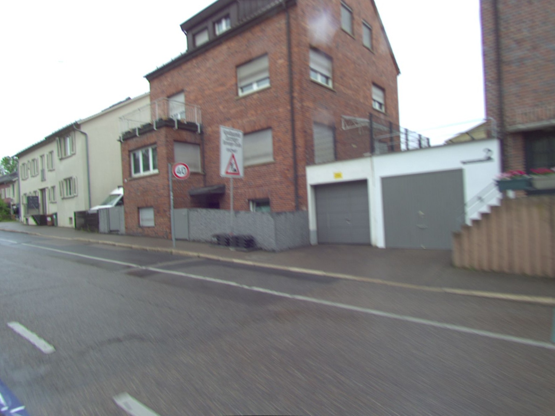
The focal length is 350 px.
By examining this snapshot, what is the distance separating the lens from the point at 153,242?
1394 centimetres

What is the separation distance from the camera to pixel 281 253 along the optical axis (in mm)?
10766

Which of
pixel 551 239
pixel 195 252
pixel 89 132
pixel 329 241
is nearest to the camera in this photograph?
pixel 551 239

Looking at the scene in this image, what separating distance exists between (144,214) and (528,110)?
14.6 metres

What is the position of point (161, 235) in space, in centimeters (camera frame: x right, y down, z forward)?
(-505, 115, 1487)

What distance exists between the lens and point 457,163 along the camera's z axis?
949 centimetres

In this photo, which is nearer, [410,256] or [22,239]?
[410,256]

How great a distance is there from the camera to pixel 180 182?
14987mm

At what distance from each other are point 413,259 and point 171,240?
9.48 meters

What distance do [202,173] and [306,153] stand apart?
568 centimetres

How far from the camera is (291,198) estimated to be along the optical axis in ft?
42.4

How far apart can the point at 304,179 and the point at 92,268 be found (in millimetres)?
16425

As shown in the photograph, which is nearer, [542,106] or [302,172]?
[542,106]

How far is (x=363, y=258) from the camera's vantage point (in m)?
9.44

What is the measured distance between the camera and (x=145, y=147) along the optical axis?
15.8m

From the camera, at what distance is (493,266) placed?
730 centimetres

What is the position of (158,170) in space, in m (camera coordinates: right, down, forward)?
(-5.32, -1.63, 15.19)

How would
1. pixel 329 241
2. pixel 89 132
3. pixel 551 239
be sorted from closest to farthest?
1. pixel 551 239
2. pixel 329 241
3. pixel 89 132

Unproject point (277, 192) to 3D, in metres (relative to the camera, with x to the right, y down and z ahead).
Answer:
(0.01, -0.56, 13.31)

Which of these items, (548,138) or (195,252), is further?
(195,252)

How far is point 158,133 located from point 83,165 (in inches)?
382

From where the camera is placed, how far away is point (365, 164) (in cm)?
1108

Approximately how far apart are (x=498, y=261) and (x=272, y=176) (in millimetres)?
8151
